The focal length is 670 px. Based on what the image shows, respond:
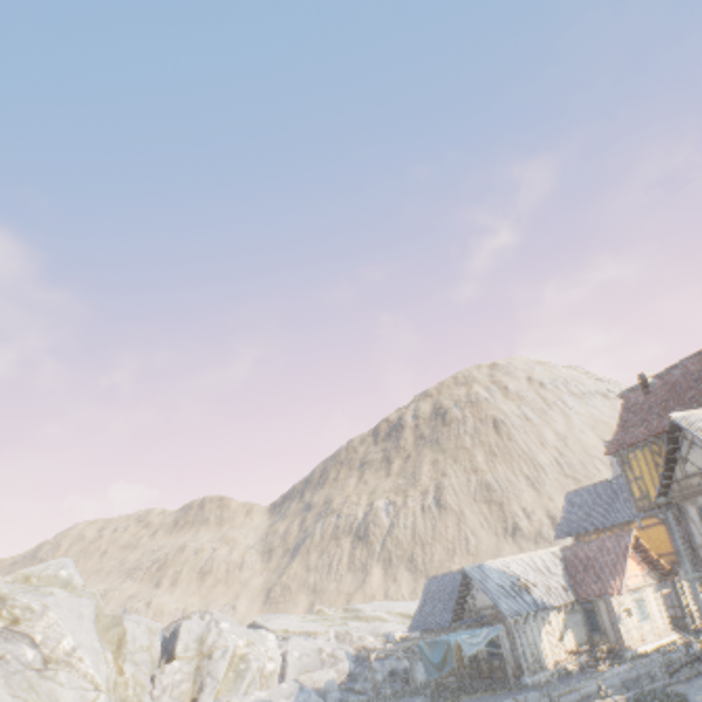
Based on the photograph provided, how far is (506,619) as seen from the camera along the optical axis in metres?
33.2

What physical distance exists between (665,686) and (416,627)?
17.9 metres

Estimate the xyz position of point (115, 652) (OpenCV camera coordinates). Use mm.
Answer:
(-14158, 18449, 39245)

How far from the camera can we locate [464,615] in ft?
122

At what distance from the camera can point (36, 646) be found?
3547 cm

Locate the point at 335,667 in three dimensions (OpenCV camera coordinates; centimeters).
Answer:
(-102, 2153, 4336)

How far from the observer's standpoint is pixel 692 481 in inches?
1002

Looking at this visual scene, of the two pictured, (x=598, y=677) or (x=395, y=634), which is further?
(x=395, y=634)

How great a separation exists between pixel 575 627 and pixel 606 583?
10.5 feet

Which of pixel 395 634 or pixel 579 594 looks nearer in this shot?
pixel 579 594

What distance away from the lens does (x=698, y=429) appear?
24727 mm

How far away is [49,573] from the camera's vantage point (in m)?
41.3

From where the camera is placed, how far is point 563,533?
43.7 meters

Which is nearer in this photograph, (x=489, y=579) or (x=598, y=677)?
(x=598, y=677)

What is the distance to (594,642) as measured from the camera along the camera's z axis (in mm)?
35247

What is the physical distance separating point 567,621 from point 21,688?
93.0ft

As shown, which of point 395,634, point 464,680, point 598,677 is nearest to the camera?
point 598,677

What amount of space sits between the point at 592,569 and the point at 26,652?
30637 millimetres

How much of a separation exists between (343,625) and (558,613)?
80.4 ft

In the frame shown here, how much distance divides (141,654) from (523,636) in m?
23.3

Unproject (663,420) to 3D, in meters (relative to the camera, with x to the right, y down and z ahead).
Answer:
(13.78, 3.25, 28.98)

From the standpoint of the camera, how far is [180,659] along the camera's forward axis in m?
40.1

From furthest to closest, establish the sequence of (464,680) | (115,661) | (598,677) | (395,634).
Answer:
(395,634)
(115,661)
(464,680)
(598,677)
